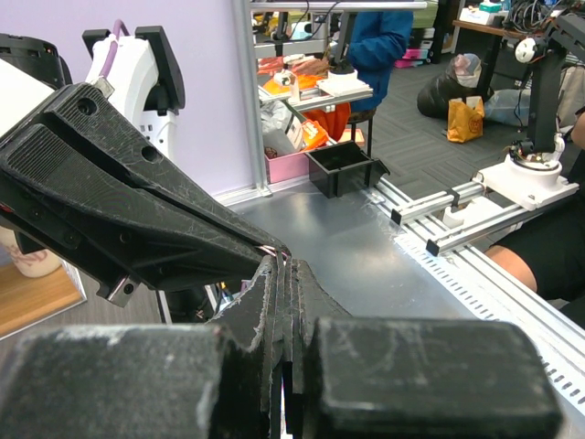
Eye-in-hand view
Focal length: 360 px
Depth of the spot at <438, 93> from the viewer? I need it in cm. Round it. Approx. 301 cm
Work out how far the spot at <402, 261> is from the camera's viewpoint. I need it in cm. Round it. Approx. 69 cm
Measure how far the spot at <402, 261> and the spot at <51, 52> are from each other. I need it in cm. Round it. Approx. 62 cm
I'd like the distance from the camera to the spot at <51, 52>. I need it in cm. Round it. Approx. 22 cm
the spot at <404, 140> further from lens than the spot at <74, 261> Yes
